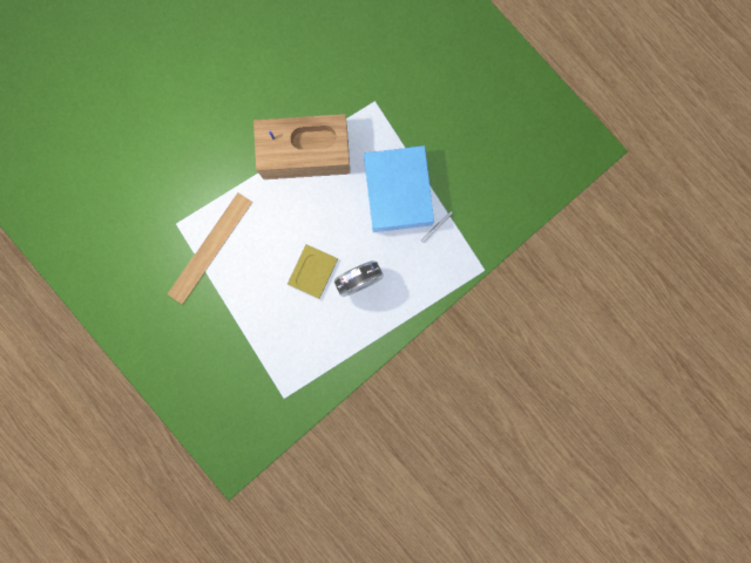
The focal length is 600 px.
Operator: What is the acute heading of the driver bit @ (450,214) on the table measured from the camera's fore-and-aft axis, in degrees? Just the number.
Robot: 42
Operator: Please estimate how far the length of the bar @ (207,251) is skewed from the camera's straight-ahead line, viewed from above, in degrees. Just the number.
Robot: 30
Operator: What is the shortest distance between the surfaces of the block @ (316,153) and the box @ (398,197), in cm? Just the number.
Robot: 2.6
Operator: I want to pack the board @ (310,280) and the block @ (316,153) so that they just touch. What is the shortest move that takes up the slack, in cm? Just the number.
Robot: 12.5
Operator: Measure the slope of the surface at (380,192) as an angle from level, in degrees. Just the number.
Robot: 0
